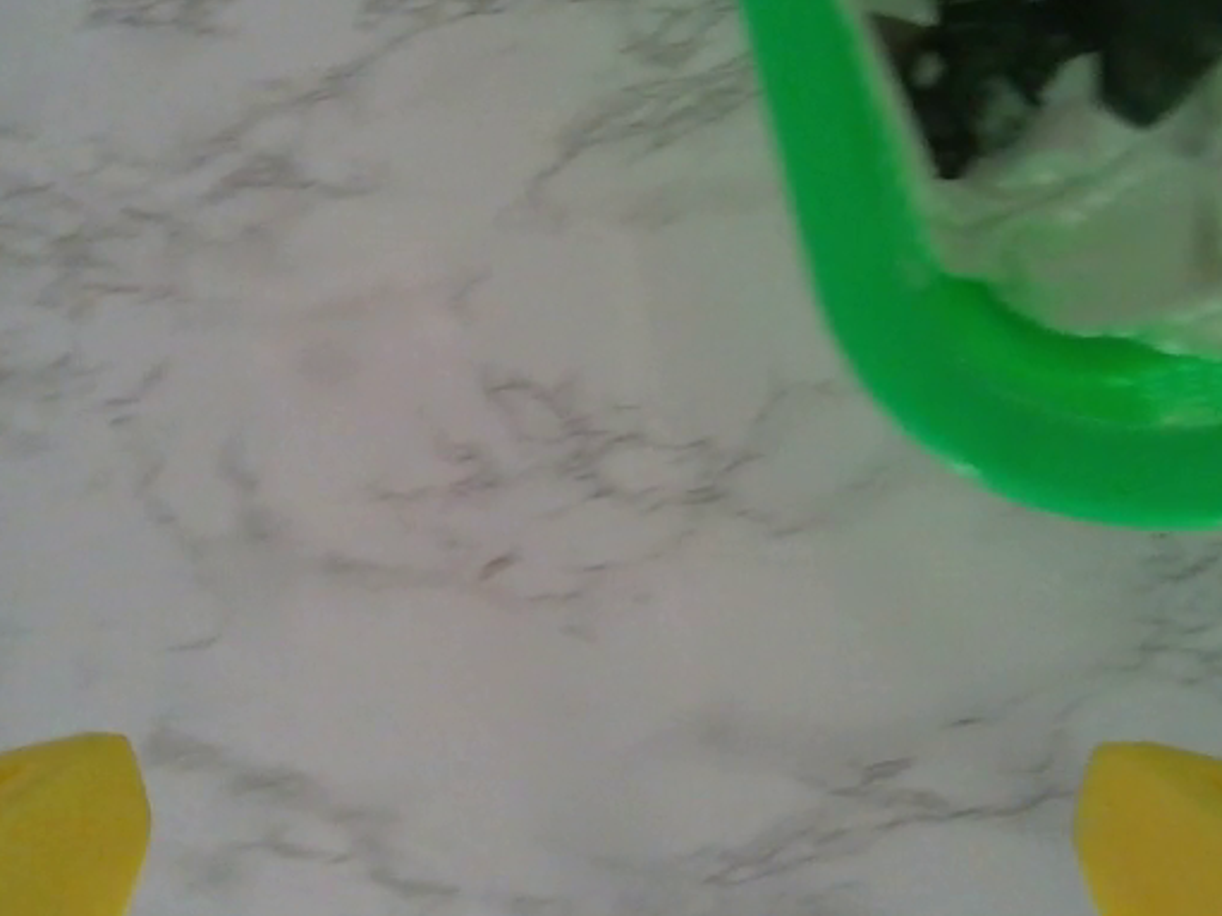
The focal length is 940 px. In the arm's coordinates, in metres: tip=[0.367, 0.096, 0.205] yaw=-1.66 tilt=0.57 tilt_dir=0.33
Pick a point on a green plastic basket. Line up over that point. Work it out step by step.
Green plastic basket: at (1096, 429)
Spot straight below the gripper: (780, 598)
Gap right in the picture ≈ 0.068 m
Gap up in the picture ≈ 0.042 m
Picture right, in the arm's axes = (cos(yaw), sin(yaw)) = (cos(-1.66), sin(-1.66)) = (-0.089, -0.996)
Picture up, in the arm's axes = (-sin(yaw), cos(yaw)) = (0.996, -0.089)
Move = gap right × picture right + gap up × picture up = 0.068 × (-0.089, -0.996) + 0.042 × (0.996, -0.089) = (0.036, -0.071) m
New position = tip + move = (0.367, 0.096) + (0.036, -0.071) = (0.403, 0.025) m
Length of the move = √(0.036² + (-0.071)²) = 0.080 m
Lined up before moving (within 0.02 m)? 0.080 ≥ 0.02, so no
